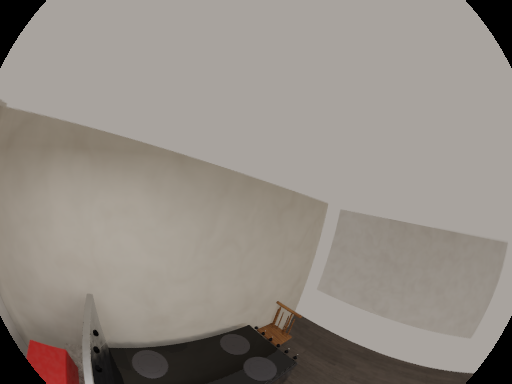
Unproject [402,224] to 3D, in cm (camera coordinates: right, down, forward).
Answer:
(426.7, 94.7, 363.9)

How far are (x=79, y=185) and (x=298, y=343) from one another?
13.693ft

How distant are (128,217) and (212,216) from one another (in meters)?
0.763

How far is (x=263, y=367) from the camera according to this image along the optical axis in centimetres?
112.2

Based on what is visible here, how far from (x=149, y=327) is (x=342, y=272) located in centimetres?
547.0

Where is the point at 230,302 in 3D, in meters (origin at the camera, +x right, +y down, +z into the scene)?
(-0.320, 1.386, 1.823)

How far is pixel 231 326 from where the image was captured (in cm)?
188.7

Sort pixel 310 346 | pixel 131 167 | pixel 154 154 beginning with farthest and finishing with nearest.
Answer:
pixel 310 346, pixel 154 154, pixel 131 167

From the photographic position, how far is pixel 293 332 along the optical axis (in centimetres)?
283.0

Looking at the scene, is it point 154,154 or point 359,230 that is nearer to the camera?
point 154,154

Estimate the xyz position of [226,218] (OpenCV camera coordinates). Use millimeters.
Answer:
(-291, 261, 1659)

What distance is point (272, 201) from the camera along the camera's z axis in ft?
6.749

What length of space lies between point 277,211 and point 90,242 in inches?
79.84

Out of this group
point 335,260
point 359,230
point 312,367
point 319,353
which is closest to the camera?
point 312,367

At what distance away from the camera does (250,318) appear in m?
2.118

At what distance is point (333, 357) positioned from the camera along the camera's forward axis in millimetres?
1971

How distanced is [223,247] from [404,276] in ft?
17.083

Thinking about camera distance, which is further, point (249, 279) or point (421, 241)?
point (421, 241)

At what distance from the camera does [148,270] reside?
1175 mm

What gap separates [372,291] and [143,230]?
19.298 feet

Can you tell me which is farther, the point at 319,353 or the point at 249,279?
the point at 319,353

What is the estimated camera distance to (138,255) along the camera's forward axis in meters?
1.116

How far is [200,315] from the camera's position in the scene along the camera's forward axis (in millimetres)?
1552
